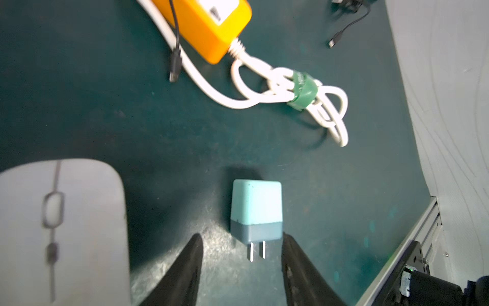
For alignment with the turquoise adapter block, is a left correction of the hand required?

No.

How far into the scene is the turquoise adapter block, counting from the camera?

Roughly 13.5 cm.

